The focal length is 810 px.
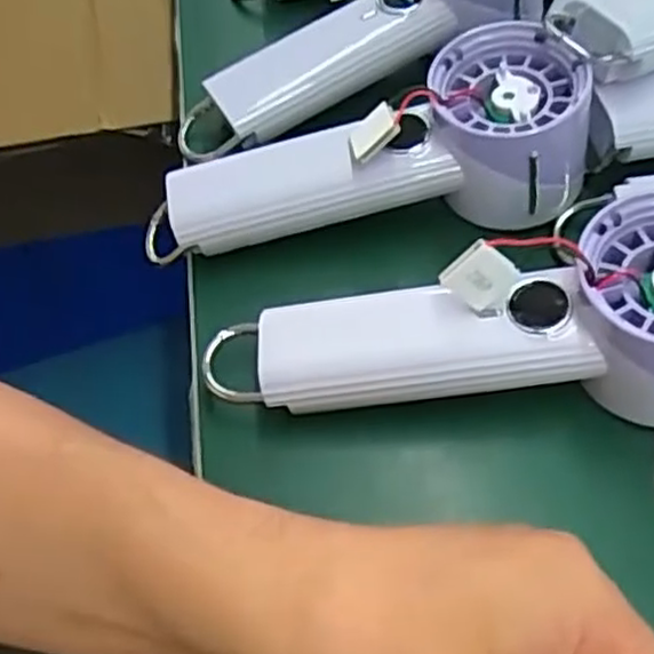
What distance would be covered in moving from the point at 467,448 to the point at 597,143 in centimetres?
13.7

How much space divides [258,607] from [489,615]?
0.177 ft

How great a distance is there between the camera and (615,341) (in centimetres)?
25.6

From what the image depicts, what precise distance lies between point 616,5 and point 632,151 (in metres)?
0.07

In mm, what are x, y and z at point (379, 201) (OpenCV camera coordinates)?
(21, -51, 322)

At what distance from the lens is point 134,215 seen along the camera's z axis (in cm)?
79.6

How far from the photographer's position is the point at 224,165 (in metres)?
0.34

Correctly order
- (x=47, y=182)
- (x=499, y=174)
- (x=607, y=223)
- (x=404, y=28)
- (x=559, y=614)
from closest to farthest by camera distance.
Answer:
1. (x=559, y=614)
2. (x=607, y=223)
3. (x=499, y=174)
4. (x=404, y=28)
5. (x=47, y=182)

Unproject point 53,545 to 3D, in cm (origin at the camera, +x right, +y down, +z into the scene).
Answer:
(-7.9, 6.3, 24.2)

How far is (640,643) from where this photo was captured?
20.2 centimetres

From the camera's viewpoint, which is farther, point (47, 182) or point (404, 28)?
point (47, 182)

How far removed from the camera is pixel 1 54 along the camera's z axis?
0.66m

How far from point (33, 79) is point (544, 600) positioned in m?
0.61

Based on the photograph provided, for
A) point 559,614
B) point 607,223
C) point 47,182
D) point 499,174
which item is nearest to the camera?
point 559,614

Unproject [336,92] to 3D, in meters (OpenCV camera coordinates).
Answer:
(0.005, -0.111, 0.374)

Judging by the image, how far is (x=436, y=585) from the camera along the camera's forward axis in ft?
0.63

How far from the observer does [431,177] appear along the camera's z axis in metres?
0.32

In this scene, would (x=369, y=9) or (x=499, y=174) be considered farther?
(x=369, y=9)

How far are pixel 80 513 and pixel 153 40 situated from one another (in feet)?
1.46

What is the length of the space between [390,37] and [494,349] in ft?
0.56

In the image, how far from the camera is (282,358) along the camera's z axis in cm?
28.7

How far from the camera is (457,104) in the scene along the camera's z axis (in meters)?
0.31
